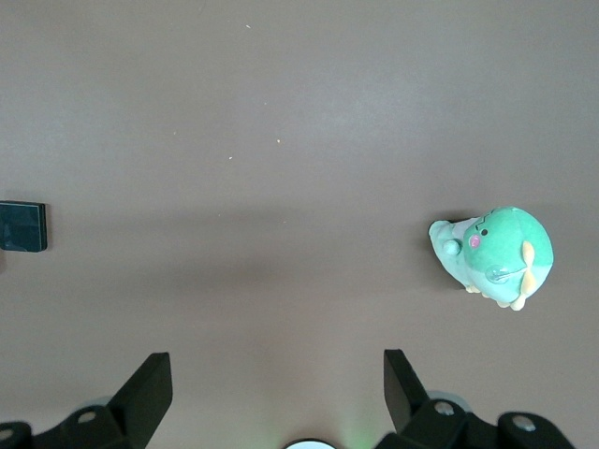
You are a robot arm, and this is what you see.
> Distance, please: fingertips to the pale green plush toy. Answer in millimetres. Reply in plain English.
Estimated at 379 millimeters.
